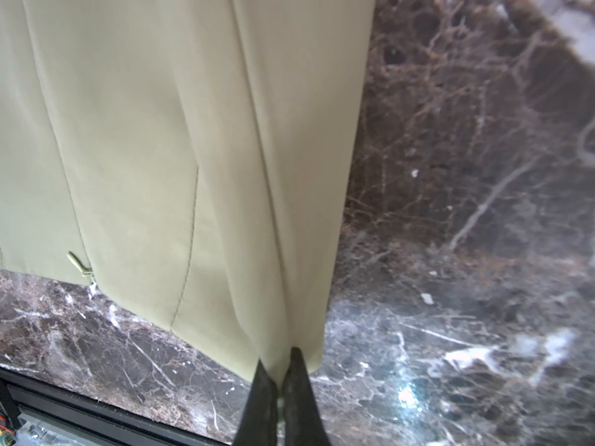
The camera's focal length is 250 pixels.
- the spot at pixel (516, 352) to the spot at pixel (81, 243) straight line (millimeters): 227
- the spot at pixel (2, 157) z-depth (millimeters): 136
- further back: the spot at pixel (368, 147) or the spot at pixel (339, 404): spot at pixel (339, 404)
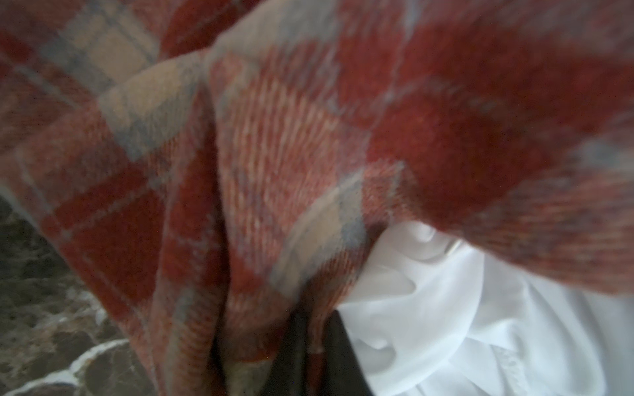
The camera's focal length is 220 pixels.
- the spot at pixel (109, 184) to the spot at pixel (102, 356) straight line (millimeters): 102
- the spot at pixel (109, 184) z-depth (millimeters): 95
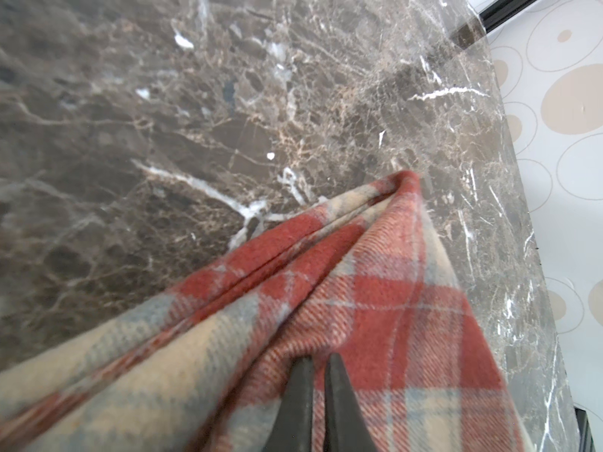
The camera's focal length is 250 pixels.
- the spot at pixel (142, 209) to the spot at pixel (563, 230) straight line (millimeters): 641
- the spot at pixel (527, 17) z-depth (millimeters): 452
